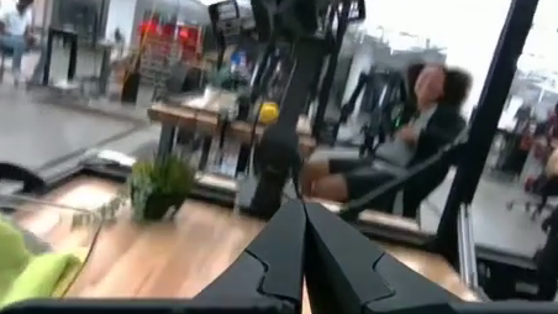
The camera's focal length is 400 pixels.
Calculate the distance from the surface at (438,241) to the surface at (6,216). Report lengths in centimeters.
It's about 74.9 cm.
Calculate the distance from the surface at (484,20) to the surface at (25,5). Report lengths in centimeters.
It's about 502.4 cm.
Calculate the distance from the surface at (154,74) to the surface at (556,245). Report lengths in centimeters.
It's about 451.7 cm.
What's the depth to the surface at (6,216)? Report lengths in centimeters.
Its depth is about 53.8 cm.
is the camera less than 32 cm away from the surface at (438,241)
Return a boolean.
False
